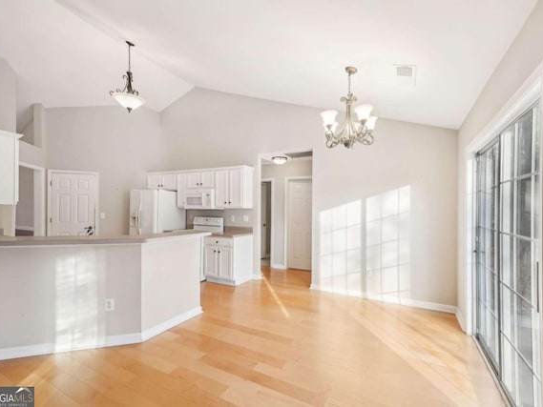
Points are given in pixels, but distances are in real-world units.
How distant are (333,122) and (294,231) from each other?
3520mm

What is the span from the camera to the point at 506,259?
6.25 feet

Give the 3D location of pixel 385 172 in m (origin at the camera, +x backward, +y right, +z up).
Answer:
(-3.70, 1.65, 0.44)

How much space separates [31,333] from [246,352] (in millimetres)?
1953

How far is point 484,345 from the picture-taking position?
240cm

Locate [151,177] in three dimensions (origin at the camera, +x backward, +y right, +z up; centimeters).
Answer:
(-575, -263, 57)

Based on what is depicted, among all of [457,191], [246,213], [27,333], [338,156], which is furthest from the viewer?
[246,213]

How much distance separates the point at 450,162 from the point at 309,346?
2.86m

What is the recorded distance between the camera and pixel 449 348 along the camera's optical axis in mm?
2451

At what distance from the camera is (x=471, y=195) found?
8.97 feet

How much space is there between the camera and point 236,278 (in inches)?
180

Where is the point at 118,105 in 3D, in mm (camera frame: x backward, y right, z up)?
(-5688, -3299, 2129)

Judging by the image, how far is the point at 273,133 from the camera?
474cm

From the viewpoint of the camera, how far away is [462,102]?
246cm

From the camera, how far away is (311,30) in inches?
77.8

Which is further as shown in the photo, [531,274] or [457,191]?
[457,191]

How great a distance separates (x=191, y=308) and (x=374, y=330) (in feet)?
7.14

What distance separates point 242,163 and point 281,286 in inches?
96.1

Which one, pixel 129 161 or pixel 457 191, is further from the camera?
pixel 129 161

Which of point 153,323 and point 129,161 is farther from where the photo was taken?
point 129,161

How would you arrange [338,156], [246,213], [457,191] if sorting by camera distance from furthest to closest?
[246,213] → [338,156] → [457,191]

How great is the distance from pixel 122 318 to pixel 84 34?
12.4 feet

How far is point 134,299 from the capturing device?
2.61 meters
